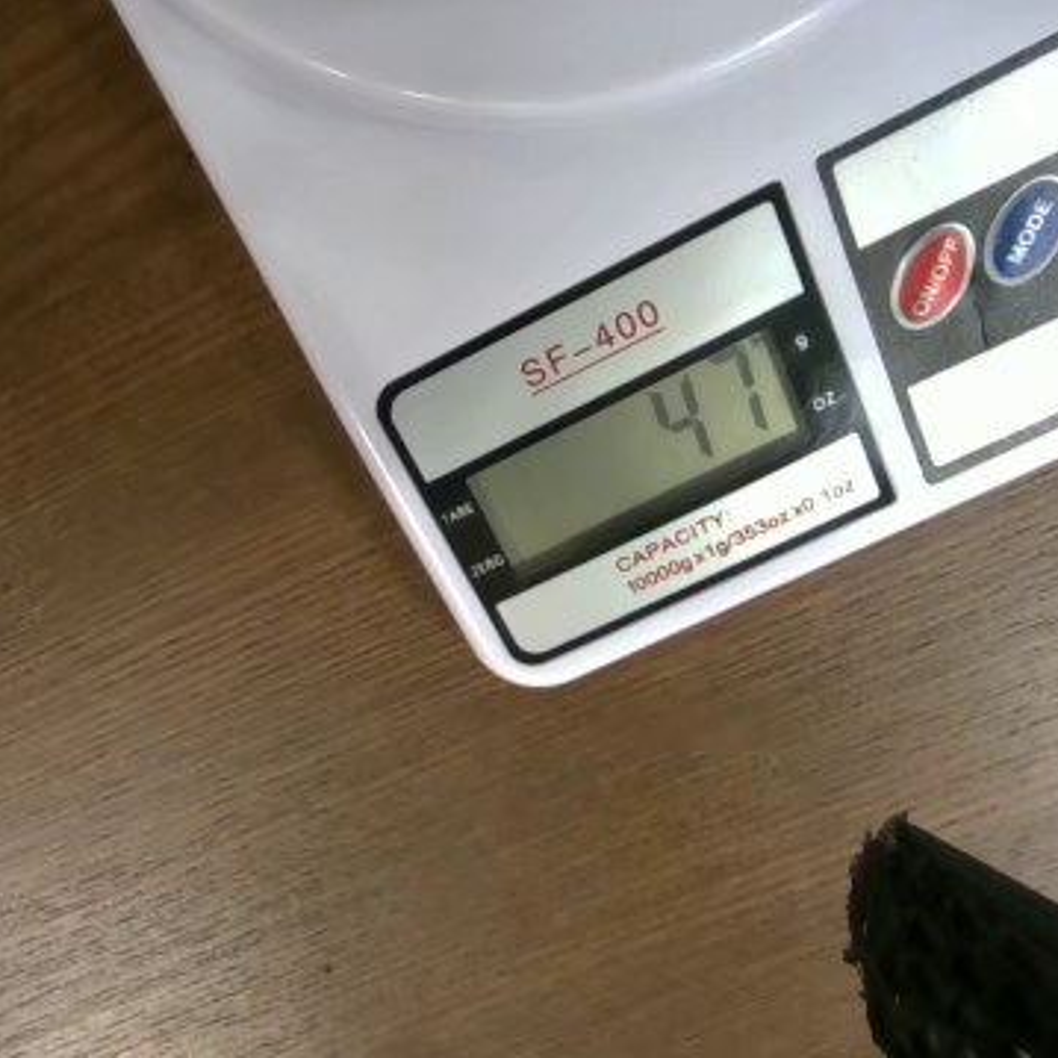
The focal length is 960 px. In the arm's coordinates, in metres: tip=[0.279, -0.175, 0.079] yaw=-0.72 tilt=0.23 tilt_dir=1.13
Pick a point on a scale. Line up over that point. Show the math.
Scale: at (738, 266)
Spot straight below the gripper: (445, 630)
Gap right in the picture ≈ 0.042 m
Gap up in the picture ≈ 0.061 m
Picture right, in the arm's axes = (cos(yaw), sin(yaw)) = (cos(-0.72), sin(-0.72)) = (0.752, -0.659)
Picture up, in the arm's axes = (-sin(yaw), cos(yaw)) = (0.659, 0.752)
Move = gap right × picture right + gap up × picture up = 0.042 × (0.752, -0.659) + 0.061 × (0.659, 0.752) = (0.072, 0.018) m
Target = tip + move = (0.279, -0.175) + (0.072, 0.018) = (0.351, -0.157) m
Distance to move = √(0.072² + 0.018²) = 0.074 m
Already lined up (within 0.02 m)? 0.074 ≥ 0.02, so no
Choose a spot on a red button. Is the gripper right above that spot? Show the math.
Red button: at (935, 272)
Spot straight below the gripper: (445, 630)
Gap right in the picture ≈ 0.073 m
Gap up in the picture ≈ 0.061 m
Picture right, in the arm's axes = (cos(yaw), sin(yaw)) = (cos(-0.72), sin(-0.72)) = (0.752, -0.659)
Picture up, in the arm's axes = (-sin(yaw), cos(yaw)) = (0.659, 0.752)
Move = gap right × picture right + gap up × picture up = 0.073 × (0.752, -0.659) + 0.061 × (0.659, 0.752) = (0.095, -0.002) m
Target = tip + move = (0.279, -0.175) + (0.095, -0.002) = (0.374, -0.177) m
Distance to move = √(0.095² + (-0.002)²) = 0.095 m
Lined up (within 0.02 m)? 0.095 ≥ 0.02, so no
